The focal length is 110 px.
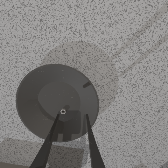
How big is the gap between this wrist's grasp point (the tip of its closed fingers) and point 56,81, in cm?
7.0

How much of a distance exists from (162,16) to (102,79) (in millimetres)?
142

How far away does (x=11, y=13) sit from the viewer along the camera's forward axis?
7.11 inches

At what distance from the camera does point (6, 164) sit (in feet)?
0.823

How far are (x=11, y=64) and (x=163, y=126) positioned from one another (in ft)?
1.085

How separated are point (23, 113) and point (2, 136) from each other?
0.330 feet

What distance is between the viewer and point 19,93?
191mm

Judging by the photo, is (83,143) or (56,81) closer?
(56,81)

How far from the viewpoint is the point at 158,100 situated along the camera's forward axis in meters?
0.220

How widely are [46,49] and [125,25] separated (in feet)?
0.481

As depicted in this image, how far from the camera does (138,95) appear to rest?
21.8 centimetres

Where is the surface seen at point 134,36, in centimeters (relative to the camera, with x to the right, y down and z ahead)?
(8.8, -8.2, 19.3)

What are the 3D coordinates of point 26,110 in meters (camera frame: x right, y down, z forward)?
(-0.115, 0.053, 0.205)

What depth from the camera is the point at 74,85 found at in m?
0.205

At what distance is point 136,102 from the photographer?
22.1 centimetres

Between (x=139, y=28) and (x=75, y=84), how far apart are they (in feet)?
0.486

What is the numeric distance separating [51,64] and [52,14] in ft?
0.289

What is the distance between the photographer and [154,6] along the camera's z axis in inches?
7.22

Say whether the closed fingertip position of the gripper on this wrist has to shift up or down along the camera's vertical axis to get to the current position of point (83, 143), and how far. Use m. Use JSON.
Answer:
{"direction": "down", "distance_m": 0.079}

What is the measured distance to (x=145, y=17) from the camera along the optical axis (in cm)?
18.7

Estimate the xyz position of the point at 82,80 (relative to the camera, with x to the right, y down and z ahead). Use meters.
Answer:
(-0.004, -0.006, 0.192)
